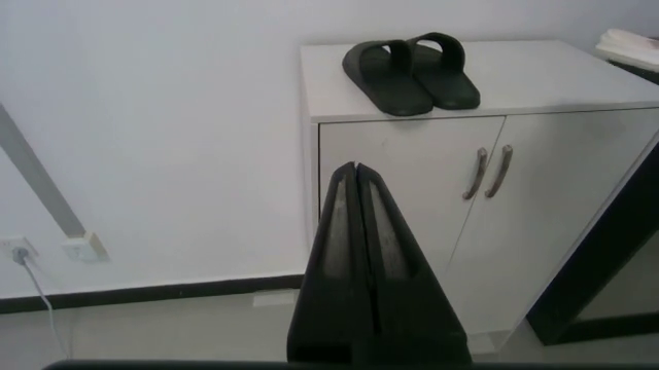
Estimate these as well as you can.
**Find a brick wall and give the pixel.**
Not in frame.

**Locate a handle and estimate the distance from the camera (cm).**
column 479, row 173, 39.4 cm

**What's the camera's distance to point column 153, row 194?**
Around 63.9 cm.

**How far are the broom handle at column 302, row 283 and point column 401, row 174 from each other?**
Not in view.

